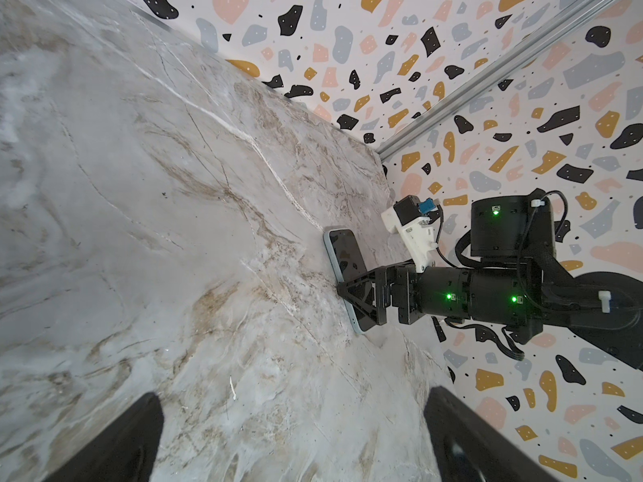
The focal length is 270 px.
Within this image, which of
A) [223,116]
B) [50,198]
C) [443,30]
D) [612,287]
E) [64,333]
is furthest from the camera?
[443,30]

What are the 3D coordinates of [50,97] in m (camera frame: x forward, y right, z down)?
(0.205, -0.223, -0.111)

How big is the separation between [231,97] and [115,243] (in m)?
0.256

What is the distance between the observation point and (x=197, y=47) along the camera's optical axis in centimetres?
35.9

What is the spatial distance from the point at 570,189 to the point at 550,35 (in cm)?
26.5

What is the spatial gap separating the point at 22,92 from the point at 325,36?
0.399m

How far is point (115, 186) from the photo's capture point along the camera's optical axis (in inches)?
8.57

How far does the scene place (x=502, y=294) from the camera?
296mm

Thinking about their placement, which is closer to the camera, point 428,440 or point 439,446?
point 439,446

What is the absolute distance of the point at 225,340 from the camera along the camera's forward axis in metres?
0.242

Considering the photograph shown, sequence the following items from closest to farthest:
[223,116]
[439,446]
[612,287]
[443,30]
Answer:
[439,446] < [612,287] < [223,116] < [443,30]

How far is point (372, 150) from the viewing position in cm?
68.9

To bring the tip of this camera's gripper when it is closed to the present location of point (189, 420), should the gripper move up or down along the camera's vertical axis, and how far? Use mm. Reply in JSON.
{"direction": "down", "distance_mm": 77}

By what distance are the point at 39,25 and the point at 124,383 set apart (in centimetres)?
29.4

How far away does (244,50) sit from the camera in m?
0.424

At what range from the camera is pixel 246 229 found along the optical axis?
0.308 metres

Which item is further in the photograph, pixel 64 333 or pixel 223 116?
pixel 223 116

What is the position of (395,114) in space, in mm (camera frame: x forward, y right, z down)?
(664, 167, -272)

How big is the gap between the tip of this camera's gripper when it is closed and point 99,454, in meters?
0.055

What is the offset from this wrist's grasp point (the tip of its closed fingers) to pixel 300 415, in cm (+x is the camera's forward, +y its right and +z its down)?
(18.3, -1.2, 11.5)

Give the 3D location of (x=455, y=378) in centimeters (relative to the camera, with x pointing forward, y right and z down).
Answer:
(62.9, 29.6, 29.0)

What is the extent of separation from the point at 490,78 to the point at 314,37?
397mm

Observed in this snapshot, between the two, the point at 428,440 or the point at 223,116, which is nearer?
the point at 223,116

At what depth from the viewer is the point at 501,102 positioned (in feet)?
2.048

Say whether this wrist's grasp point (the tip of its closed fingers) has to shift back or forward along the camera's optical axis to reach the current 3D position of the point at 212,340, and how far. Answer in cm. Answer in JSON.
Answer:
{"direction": "forward", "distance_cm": 14.3}

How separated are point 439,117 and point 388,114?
0.122 metres

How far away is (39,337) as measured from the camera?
151 mm
